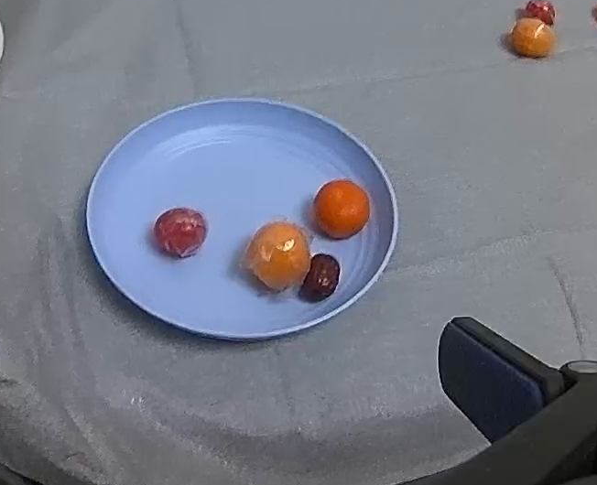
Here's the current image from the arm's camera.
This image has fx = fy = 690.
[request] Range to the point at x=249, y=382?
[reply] 15.4 in
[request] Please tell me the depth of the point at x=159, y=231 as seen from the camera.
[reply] 16.8 in
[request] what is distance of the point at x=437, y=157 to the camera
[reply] 20.1 in
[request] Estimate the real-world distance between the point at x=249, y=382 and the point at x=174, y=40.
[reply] 13.0 in
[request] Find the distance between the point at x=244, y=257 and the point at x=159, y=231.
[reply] 2.2 in
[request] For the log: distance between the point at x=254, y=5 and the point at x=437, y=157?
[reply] 9.5 in
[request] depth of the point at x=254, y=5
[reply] 24.3 in
